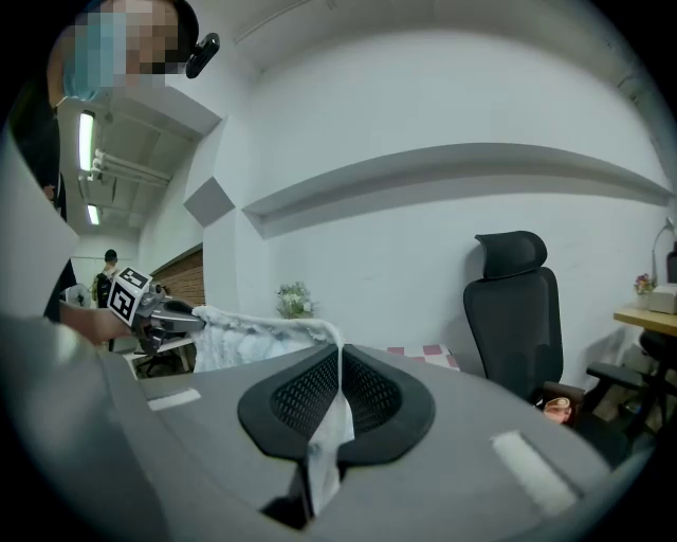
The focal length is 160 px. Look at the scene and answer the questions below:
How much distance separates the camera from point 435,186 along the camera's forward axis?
1.907ft

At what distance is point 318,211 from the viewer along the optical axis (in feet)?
2.53

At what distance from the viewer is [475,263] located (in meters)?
0.52

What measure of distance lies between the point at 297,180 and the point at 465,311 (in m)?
0.79

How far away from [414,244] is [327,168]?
0.47 metres

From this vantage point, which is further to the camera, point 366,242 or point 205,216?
point 205,216

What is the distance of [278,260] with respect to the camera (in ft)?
2.79

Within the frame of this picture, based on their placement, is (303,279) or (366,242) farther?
(303,279)

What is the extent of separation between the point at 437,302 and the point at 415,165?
0.57 m

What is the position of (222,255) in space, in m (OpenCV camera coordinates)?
(-0.655, -0.061, 0.763)

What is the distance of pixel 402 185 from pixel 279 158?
1.985 feet

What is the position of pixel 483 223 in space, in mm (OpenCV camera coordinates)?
(588, -176, 510)

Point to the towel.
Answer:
(253, 339)

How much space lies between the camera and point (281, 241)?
33.30 inches

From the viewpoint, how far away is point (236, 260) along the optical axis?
715 millimetres

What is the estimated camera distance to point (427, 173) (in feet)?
1.94

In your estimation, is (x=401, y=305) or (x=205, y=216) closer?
(x=401, y=305)

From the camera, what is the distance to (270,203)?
77.0 cm
